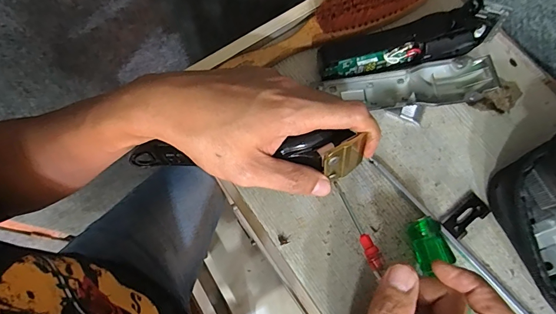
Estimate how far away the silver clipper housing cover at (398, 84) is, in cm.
33.2
